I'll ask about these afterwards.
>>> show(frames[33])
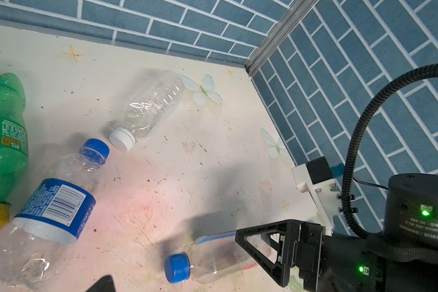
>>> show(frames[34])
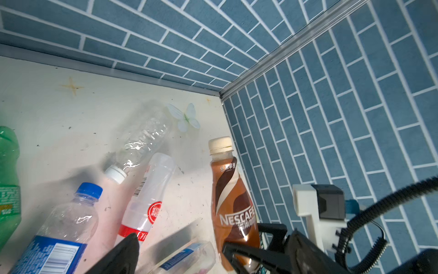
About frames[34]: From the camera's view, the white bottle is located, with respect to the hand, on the left.
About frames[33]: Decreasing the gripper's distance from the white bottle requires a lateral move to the left.
